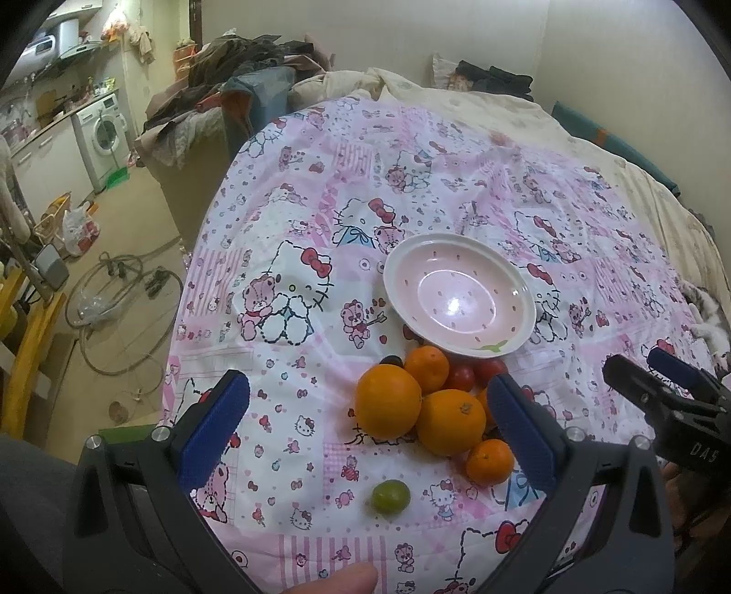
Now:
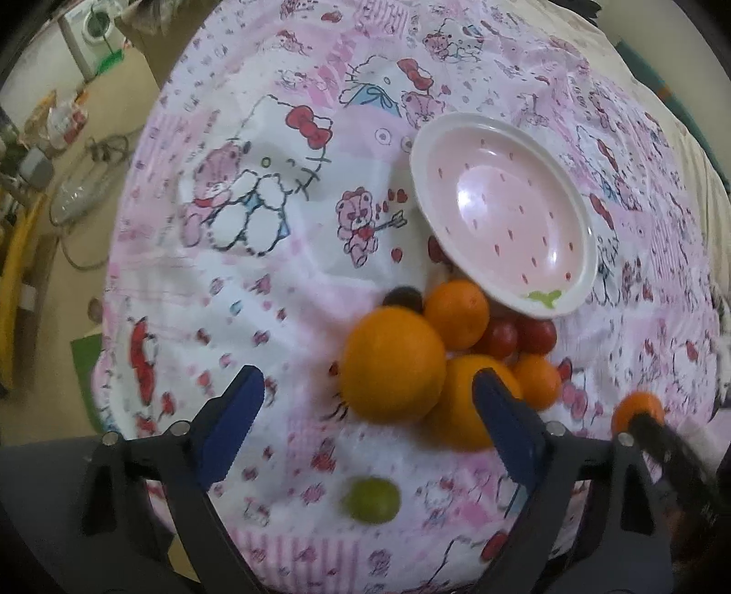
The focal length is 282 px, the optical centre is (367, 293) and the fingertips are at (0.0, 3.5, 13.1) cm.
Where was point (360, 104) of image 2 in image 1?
[346, 243]
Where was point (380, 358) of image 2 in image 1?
[376, 389]
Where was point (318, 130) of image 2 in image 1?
[322, 265]
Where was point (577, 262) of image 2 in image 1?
[520, 317]
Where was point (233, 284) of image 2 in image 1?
[280, 362]
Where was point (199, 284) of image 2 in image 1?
[258, 363]
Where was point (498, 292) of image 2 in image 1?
[456, 350]
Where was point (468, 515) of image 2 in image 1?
[470, 509]
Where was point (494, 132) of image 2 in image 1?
[442, 243]
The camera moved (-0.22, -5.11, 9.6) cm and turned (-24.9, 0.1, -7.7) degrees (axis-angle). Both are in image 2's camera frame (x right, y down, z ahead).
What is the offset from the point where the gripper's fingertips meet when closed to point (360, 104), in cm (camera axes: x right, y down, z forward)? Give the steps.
Match in image 1: (346, 243)
Lens distortion: too large to triangulate
Estimated depth ≈ 20.2 cm
Right of the camera ≈ -0.6 cm
Down from the camera ≈ -16.1 cm
Offset = (right, down, depth) - fingertips = (-0.6, -16.1, 20.2) - (0.0, 3.5, 13.1) = (-0.6, -19.6, 7.1) cm
Between the fingers? no
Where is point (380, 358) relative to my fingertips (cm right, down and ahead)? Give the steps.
Match in image 1: (376, 389)
Lens distortion: small
Corrected for the turn = (376, 389) rotated by (24.9, -0.1, 7.7) degrees = (371, 264)
Parallax in y = 264 - 358 = -94 px
Pixels from centre = 264 - 293 = -29 px
Depth = (focal length · move down - pixels from centre · move ahead) / parallax = (282 · (-5.11) - (-29) · 9.6) / (-94) = (-1441.02 - (-278.4)) / (-94) = -1162.62 / (-94) = 12.4 cm
Right of the camera = (x - centre x) · depth / focal length = (380 - 367) · 12.4 / 282 = 0.6 cm
Down from the camera = (y - centre y) · depth / focal length = (358 - 293) · 12.4 / 282 = 2.9 cm
Offset = (right, down, depth) - fingertips = (0.6, 2.9, 12.4) - (0.0, 3.5, 13.1) = (0.6, -0.6, -0.7) cm
Between the fingers? yes
